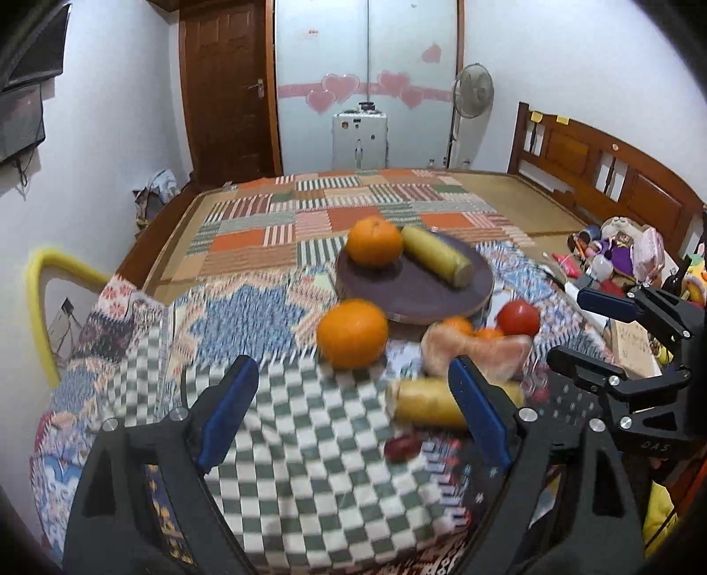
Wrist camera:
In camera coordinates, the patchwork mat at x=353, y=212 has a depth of 91.4 centimetres.
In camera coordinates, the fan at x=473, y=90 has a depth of 133.2 centimetres.
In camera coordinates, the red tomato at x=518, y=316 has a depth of 23.5 centimetres.
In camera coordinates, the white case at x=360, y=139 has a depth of 159.9 centimetres.
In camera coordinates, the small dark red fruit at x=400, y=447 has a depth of 16.9 centimetres.
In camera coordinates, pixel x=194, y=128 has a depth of 196.9 centimetres.
